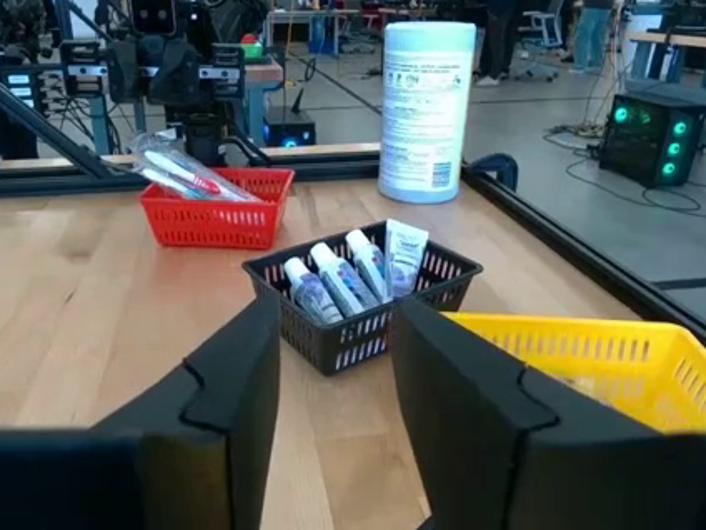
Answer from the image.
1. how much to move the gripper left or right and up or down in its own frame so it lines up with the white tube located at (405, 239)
84 mm right; 111 mm down
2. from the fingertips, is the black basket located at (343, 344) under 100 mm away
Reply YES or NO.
NO
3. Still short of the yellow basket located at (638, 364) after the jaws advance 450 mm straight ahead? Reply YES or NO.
NO
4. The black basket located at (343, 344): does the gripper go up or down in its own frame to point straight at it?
down
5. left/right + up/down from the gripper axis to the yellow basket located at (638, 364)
206 mm right; 141 mm down
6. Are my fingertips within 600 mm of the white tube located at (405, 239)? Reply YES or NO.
YES
